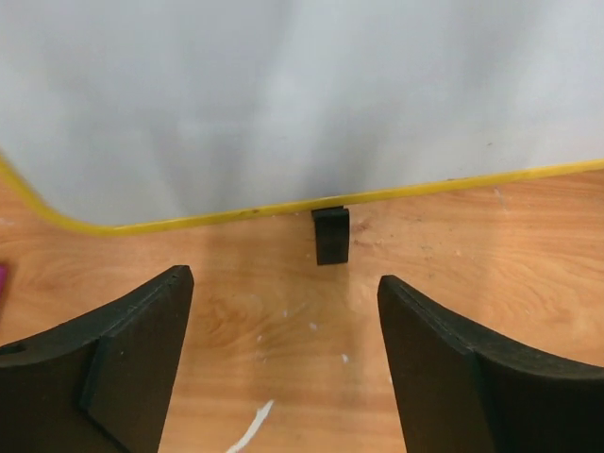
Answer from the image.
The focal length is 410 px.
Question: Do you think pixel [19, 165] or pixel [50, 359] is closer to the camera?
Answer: pixel [50, 359]

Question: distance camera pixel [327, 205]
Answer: 0.158 meters

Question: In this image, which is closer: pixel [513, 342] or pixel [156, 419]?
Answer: pixel [513, 342]

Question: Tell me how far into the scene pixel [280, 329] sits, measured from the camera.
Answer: 0.184 meters

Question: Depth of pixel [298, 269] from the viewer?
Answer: 0.184 meters

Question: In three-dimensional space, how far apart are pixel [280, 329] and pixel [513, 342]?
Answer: 0.112 meters

